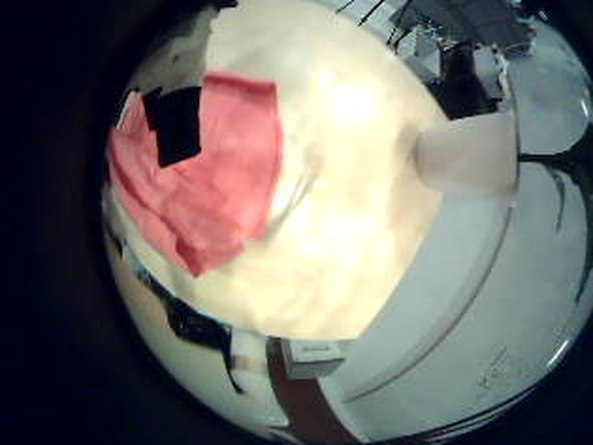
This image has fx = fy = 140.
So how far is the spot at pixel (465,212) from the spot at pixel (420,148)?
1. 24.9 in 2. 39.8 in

1

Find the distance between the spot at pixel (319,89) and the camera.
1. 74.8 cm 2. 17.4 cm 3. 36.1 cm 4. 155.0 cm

2

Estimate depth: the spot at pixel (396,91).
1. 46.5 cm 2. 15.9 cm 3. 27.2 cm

2

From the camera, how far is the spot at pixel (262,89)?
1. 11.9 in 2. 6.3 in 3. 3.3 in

2

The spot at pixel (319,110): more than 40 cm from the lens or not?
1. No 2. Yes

1

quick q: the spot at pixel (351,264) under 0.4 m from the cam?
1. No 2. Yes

2

